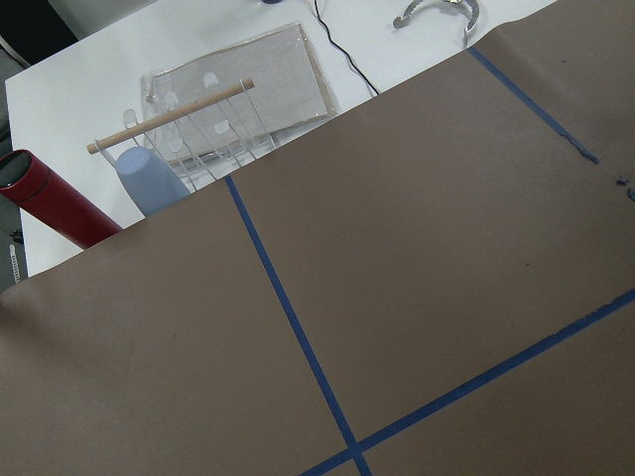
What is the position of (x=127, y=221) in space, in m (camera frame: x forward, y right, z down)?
(0.804, -0.332, -0.033)

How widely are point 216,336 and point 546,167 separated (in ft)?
1.459

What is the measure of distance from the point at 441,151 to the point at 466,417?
32.7 centimetres

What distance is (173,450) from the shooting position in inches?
19.58

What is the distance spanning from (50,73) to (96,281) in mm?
696

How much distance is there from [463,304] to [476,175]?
17.1 centimetres

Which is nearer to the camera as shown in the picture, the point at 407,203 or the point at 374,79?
the point at 407,203

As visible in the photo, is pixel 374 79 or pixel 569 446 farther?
pixel 374 79

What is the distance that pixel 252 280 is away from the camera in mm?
573

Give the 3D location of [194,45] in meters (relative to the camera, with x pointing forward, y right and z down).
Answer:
(0.989, -0.264, -0.420)

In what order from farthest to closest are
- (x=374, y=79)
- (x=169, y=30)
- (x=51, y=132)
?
1. (x=169, y=30)
2. (x=51, y=132)
3. (x=374, y=79)

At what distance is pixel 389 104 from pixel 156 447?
20.70 inches

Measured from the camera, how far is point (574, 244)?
0.507 meters

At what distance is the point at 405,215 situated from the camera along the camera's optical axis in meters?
0.569

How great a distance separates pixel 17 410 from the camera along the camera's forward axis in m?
0.560

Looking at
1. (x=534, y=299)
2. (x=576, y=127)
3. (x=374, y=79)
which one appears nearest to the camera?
(x=534, y=299)

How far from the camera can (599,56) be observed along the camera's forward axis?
61.6 cm

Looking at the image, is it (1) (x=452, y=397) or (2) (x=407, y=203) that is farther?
(2) (x=407, y=203)

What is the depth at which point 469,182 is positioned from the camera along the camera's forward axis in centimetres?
57.0

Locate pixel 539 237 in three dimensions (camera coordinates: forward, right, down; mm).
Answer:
(519, 249, -4)

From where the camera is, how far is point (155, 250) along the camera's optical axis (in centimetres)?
62.6

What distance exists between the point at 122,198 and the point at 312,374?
1.722 ft

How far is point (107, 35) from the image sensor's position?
3.544 ft
